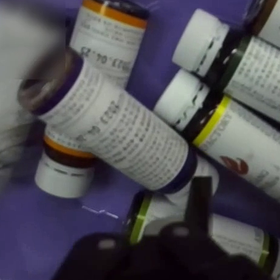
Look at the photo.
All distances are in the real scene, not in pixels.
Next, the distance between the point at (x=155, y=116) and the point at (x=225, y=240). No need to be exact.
6 cm.
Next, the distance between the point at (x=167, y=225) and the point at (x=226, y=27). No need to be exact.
8 cm.
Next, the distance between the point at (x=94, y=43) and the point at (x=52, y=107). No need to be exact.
3 cm.
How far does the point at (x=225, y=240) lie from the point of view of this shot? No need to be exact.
18 cm.
